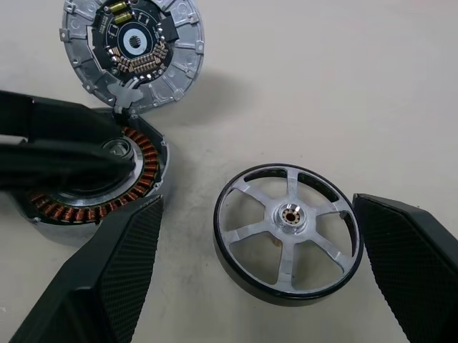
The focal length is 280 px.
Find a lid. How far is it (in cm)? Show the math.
Location: (136, 50)
Endpoints: (69, 57), (202, 57)
Apparent size = 202 − 69 = 133 px
Real size ≈ 8.9 cm
Depth = focal length × real size / apparent size = 280 × 8.9 / 133 = 18.7 cm
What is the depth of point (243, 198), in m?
0.192
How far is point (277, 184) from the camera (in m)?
0.201
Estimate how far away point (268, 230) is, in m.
0.152
